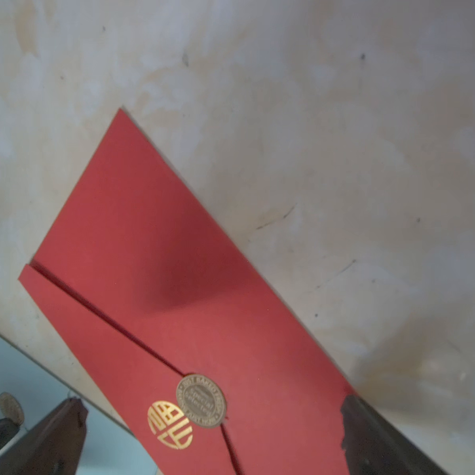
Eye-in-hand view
Operator: Determine whether the gripper is lined up with the red envelope @ (160, 305) to a tolerance of 4cm.
Options: No | Yes
Robot: Yes
Operator: Robot, how far are your fingertips from the gold seal @ (202, 403)?
Options: 2cm | 3cm | 6cm
Robot: 3cm
Operator: How far forward, along the gripper's axis, is the red envelope @ (160, 305) from the tips of the jaws?
Options: 2cm | 1cm | 4cm
Robot: 4cm
